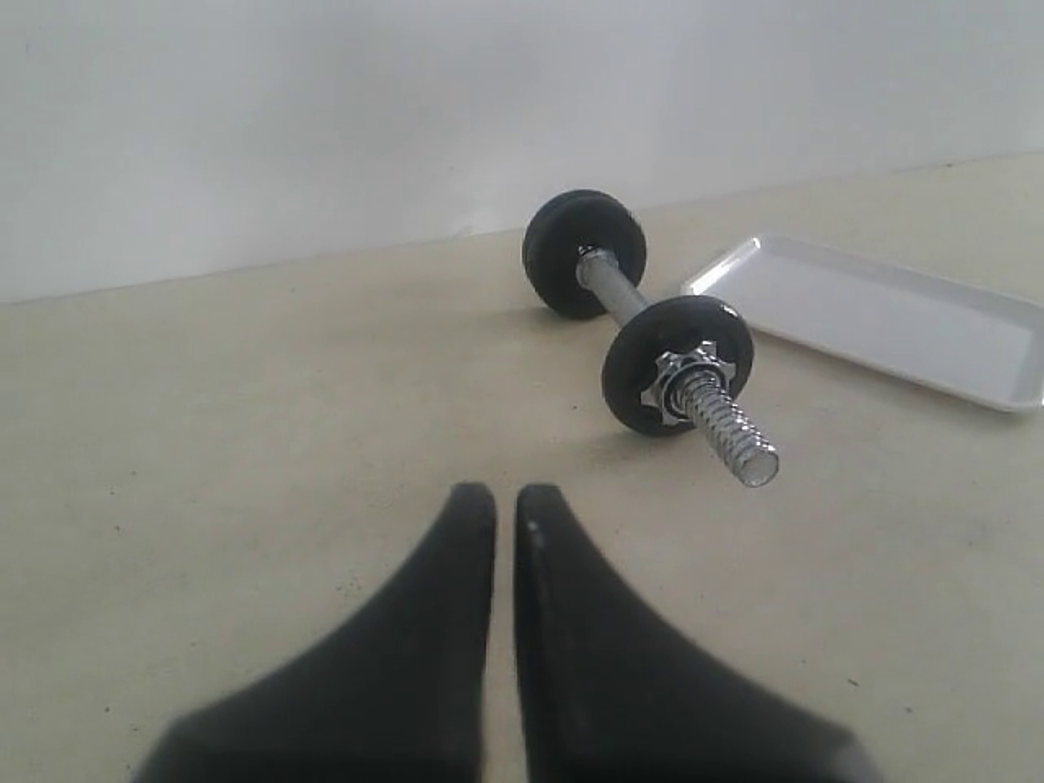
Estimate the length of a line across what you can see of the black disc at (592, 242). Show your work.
Physical size ~ 7.7 cm
Edge pixels: (536, 290), (628, 212)
Size in the image = sqrt((628 - 536)**2 + (290 - 212)**2) = 121 px
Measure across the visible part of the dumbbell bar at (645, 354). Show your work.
Physical size ~ 6.8 cm
Edge pixels: (605, 397), (700, 298)
Size in the image = sqrt((700 - 605)**2 + (397 - 298)**2) = 137 px
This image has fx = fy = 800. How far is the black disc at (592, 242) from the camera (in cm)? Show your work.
Distance = focal length * physical size / size in the image = 800 * 7.7 / 121 = 50.9 cm
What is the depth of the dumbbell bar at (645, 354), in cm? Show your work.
Distance = focal length * physical size / size in the image = 800 * 6.8 / 137 = 39.7 cm
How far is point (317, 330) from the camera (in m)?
0.518
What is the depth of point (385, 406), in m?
0.443
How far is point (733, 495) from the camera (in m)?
0.395
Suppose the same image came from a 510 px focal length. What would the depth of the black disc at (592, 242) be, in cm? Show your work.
Distance = focal length * physical size / size in the image = 510 * 7.7 / 121 = 32.5 cm
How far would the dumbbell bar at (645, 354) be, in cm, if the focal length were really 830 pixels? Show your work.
Distance = focal length * physical size / size in the image = 830 * 6.8 / 137 = 41.2 cm
